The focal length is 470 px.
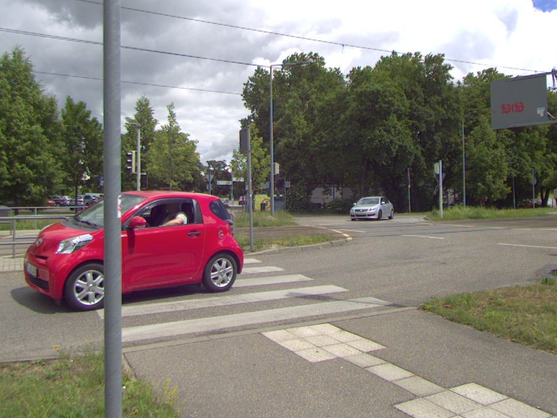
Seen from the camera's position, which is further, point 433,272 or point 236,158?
point 236,158

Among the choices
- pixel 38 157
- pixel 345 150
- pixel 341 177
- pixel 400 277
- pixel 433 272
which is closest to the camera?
pixel 400 277

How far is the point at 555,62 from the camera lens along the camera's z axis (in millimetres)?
5659

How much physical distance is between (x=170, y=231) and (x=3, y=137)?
2097 centimetres

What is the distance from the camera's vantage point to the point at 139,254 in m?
6.35

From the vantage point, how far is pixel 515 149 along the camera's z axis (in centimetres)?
5315

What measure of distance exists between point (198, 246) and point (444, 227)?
45.8 ft

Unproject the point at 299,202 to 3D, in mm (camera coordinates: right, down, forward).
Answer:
(2056, -680, 48298)

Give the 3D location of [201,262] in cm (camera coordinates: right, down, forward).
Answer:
(-113, 75, 683)

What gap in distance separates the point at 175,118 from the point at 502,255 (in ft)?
55.7

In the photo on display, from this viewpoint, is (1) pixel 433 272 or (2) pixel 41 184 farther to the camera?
(2) pixel 41 184

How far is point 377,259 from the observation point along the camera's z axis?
1045 centimetres

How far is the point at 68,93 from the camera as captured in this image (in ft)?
117

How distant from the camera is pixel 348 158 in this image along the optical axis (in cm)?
5149

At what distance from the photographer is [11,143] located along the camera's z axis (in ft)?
76.8

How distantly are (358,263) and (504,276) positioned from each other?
2578 mm

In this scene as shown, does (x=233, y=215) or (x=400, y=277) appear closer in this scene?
(x=233, y=215)

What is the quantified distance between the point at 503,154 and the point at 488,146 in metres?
7.96

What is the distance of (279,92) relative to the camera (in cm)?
6601

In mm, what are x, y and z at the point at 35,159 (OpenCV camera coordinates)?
(-12986, -2516, 23958)

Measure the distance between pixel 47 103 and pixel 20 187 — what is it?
186 inches

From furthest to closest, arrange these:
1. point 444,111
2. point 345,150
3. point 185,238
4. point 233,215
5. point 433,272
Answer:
point 444,111 → point 345,150 → point 433,272 → point 233,215 → point 185,238

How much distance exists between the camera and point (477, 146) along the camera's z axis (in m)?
44.7
